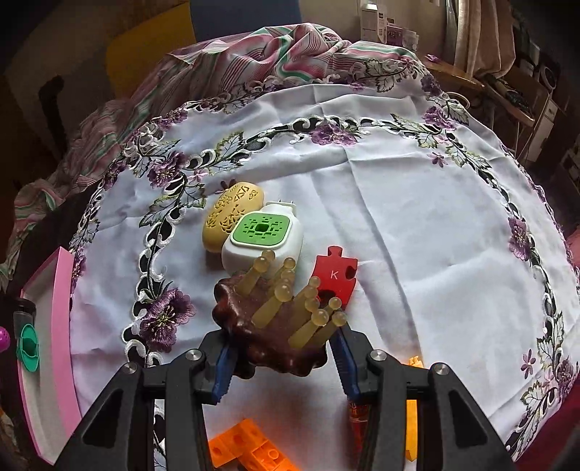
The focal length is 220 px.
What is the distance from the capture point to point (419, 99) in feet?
0.91

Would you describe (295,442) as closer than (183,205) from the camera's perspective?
Yes

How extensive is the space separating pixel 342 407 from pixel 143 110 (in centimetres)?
71.5

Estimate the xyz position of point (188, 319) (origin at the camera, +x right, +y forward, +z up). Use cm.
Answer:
(-8.0, 16.6, -5.5)

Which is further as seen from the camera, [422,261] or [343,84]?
[343,84]

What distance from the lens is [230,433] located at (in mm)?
103

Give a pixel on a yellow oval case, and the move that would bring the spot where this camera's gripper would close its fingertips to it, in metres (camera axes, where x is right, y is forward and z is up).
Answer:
[232,216], offset (-0.045, 0.052, 0.068)

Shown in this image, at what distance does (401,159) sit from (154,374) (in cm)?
29.3

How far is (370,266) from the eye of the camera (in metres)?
0.17

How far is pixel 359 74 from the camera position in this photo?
0.29 m

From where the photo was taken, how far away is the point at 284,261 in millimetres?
130

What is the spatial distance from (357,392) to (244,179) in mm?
222

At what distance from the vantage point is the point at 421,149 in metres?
0.23

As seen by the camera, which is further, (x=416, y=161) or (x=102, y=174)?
(x=102, y=174)

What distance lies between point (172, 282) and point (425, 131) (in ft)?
1.26

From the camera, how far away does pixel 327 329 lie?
95 millimetres

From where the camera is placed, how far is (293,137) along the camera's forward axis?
0.26 metres

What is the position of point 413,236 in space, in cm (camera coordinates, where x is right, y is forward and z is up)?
(11.6, 17.6, 1.5)

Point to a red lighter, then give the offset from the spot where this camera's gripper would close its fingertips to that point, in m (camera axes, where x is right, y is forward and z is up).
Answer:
(357, 411), offset (0.042, -0.026, -0.058)

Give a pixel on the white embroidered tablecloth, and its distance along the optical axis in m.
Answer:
(398,203), 0.195 m
